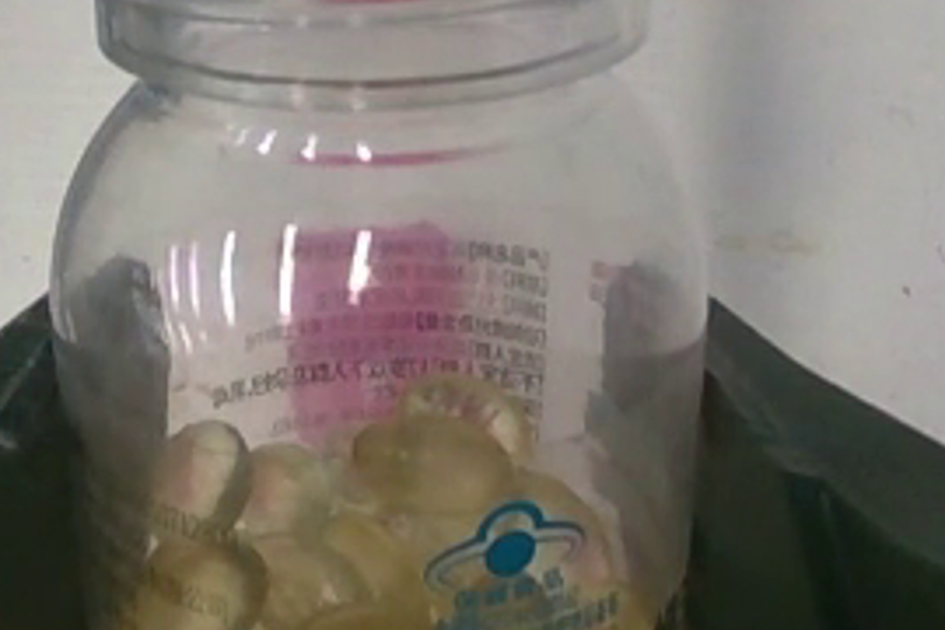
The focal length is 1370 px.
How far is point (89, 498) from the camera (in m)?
0.10
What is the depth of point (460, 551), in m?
0.09
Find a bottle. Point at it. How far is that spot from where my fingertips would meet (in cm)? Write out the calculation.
Where the fingertips would meet: at (387, 287), depth: about 14.9 cm
Bottle: at (383, 271), depth: about 8.5 cm
Forward = object depth - fingertip depth = 8.5 - 14.9 = -6.4 cm
Right of the fingertips: about 0.0 cm
Down from the fingertips: about -0.9 cm
Distance = sqrt(forward^2 + right^2 + down^2) = sqrt((-6.4)^2 + 0.0^2 + (-0.9)^2) = 6.5 cm
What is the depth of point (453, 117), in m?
0.09
